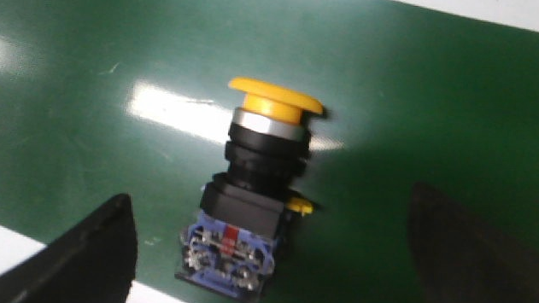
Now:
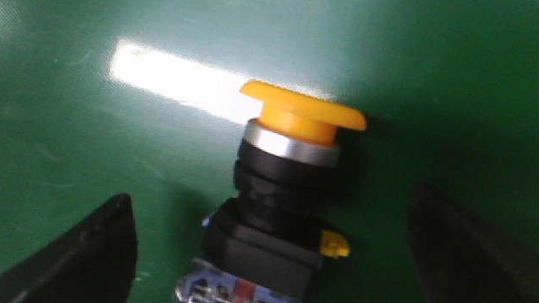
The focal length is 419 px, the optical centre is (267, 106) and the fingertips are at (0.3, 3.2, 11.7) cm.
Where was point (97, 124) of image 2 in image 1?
[122, 120]
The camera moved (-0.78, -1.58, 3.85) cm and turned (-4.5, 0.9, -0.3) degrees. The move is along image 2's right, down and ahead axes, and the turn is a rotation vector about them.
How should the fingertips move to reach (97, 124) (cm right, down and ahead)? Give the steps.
In image 1: (122, 120)
Lens distortion: small
Corrected for the turn = (122, 120) rotated by (4.5, -0.9, 0.3) degrees = (115, 86)
Disparity in y = 86 - 124 = -38 px
Pixels from centre = 86 - 106 = -20 px
Depth = (focal length · move down - pixels from centre · move ahead) / disparity = (419 · (-1.58) - (-20) · 3.85) / (-38) = (-662.02 - (-77)) / (-38) = -585.02 / (-38) = 15.4 cm
Right of the camera = (x - centre x) · depth / focal length = (97 - 267) · 15.4 / 419 = -6.2 cm
Down from the camera = (y - centre y) · depth / focal length = (124 - 106) · 15.4 / 419 = 0.7 cm
From the fingertips = (right, down, depth) - fingertips = (-6.2, 0.7, 15.4) - (0.3, 3.2, 11.7) = (-6.5, -2.5, 3.7) cm
If I closed now, would that point be between the fingertips? no
